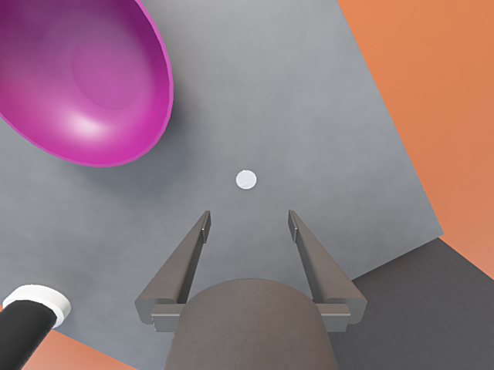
Report the depth value at the bowl at (84, 78). Report lengths in mm. Answer in JSON. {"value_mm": 209}
The bowl at (84, 78) and the coin at (246, 178): distance in mm? Answer in JSON. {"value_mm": 200}
Need to know if the coin at (246, 178) is further from the camera than the spot at pixel (249, 233). Answer in JSON. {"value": false}
For the spot at pixel (402, 72) and the spot at pixel (41, 80), how much farther from the camera is the first in mm? Answer in JSON. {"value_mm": 795}
Estimate depth: the spot at pixel (235, 195). Report lengths in mm. Answer in JSON. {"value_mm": 277}
